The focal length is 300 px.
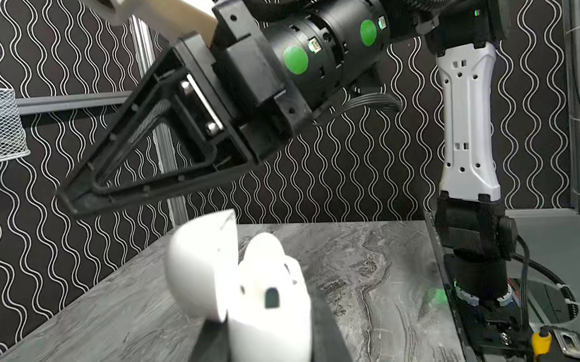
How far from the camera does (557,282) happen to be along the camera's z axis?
0.470 meters

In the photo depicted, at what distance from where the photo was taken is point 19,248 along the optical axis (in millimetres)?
592

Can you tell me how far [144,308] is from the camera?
1.923 ft

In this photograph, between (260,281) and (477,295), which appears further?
(477,295)

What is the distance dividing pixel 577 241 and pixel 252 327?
0.714 m

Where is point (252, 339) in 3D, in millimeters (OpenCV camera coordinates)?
(-8, 32, 71)

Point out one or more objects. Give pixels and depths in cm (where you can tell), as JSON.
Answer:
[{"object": "earbud", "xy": [265, 258]}, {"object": "white charging case", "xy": [261, 333], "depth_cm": 7.1}]

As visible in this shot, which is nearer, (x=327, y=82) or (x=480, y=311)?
(x=327, y=82)

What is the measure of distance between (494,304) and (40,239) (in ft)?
2.689

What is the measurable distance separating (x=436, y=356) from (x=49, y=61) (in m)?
0.889

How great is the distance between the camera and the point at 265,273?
84 millimetres

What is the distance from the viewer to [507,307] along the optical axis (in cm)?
43.8

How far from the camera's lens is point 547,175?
666 mm

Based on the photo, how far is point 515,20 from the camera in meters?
0.593

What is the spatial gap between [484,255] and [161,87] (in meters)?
0.442

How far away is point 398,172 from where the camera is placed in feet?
2.488

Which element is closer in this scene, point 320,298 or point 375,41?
point 320,298

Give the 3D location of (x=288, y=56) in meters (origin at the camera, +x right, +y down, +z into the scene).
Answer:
(-0.001, -0.064, 0.157)
